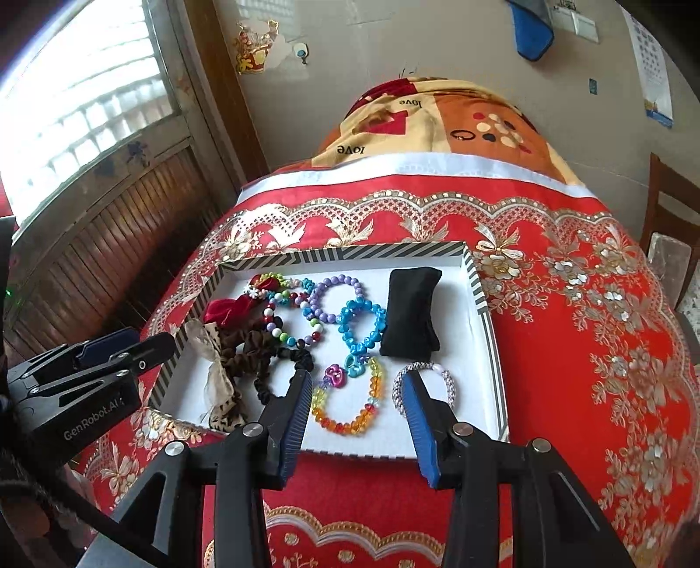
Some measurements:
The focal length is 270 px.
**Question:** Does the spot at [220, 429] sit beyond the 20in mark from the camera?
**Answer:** nope

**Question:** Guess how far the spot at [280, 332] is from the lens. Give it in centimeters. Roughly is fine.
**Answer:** 27cm

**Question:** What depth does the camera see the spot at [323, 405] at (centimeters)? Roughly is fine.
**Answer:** 23cm

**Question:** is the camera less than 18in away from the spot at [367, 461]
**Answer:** yep

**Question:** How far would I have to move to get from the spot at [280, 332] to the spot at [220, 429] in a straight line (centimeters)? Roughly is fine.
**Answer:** 12cm

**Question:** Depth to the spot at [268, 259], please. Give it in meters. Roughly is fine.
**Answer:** 0.34m

